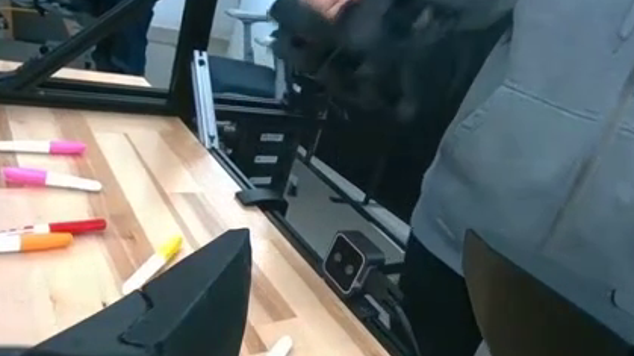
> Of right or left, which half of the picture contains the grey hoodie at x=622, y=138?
right
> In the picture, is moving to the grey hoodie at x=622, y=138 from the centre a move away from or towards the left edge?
away from
